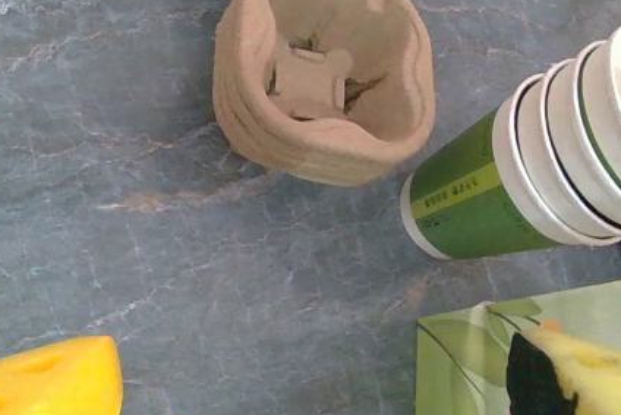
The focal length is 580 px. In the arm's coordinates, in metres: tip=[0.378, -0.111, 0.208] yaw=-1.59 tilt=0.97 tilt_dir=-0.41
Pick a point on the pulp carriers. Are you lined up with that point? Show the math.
Pulp carriers: pixel (318, 68)
Going straight down, the gripper lands at: (102, 388)
Gap right in the picture ≈ 0.086 m
Gap up in the picture ≈ 0.164 m
Picture right, in the arm's axes = (cos(yaw), sin(yaw)) = (cos(-1.59), sin(-1.59)) = (-0.019, -1.000)
Picture up, in the arm's axes = (-sin(yaw), cos(yaw)) = (1.000, -0.019)
Move = gap right × picture right + gap up × picture up = 0.086 × (-0.019, -1.000) + 0.164 × (1.000, -0.019) = (0.162, -0.089) m
Target = tip + move = (0.378, -0.111) + (0.162, -0.089) = (0.540, -0.200) m
Distance to move = √(0.162² + (-0.089)²) = 0.185 m
Lined up (within 0.02 m)? 0.185 ≥ 0.02, so no
